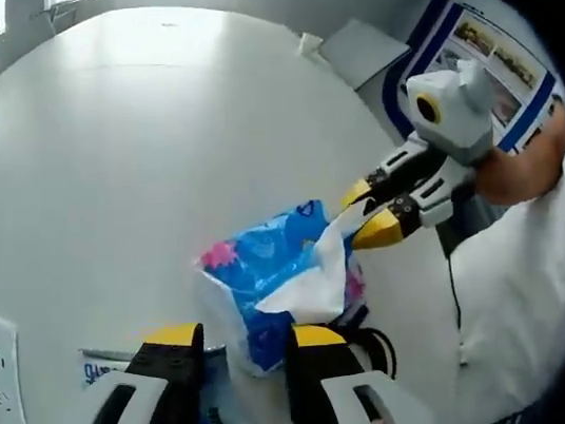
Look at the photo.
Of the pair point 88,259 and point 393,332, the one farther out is point 393,332.
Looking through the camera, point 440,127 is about 14.7cm away.
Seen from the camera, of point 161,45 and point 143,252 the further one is point 161,45.
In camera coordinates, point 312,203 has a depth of 21.2cm.
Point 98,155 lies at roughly 18.5cm from the camera.
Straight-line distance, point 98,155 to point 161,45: 37.7cm.
